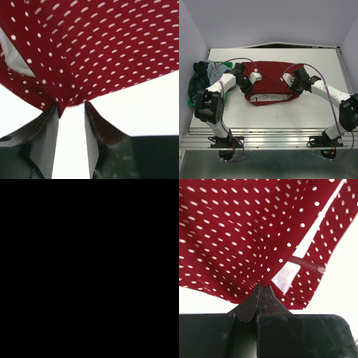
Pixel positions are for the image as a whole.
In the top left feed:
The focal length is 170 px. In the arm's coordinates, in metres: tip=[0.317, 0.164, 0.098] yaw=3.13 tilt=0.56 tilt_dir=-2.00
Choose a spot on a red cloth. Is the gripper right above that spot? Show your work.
Red cloth: at (111, 33)
Spot straight below the gripper: (64, 90)
Gap right in the image ≈ 0.052 m
Gap up in the image ≈ 0.055 m
Image right, in the arm's axes = (cos(yaw), sin(yaw)) = (cos(3.13), sin(3.13)) = (-1.000, 0.012)
Image up, in the arm's axes = (-sin(yaw), cos(yaw)) = (-0.012, -1.000)
Move = gap right · image right + gap up · image up = 0.052 · (-1.000, 0.012) + 0.055 · (-0.012, -1.000) = (-0.053, -0.054) m
Goal = tip + move = (0.317, 0.164) + (-0.053, -0.054) = (0.264, 0.110) m
Distance to move = √((-0.053)² + (-0.054)²) = 0.076 m
Lined up (within 0.02 m)? 0.076 ≥ 0.02, so no
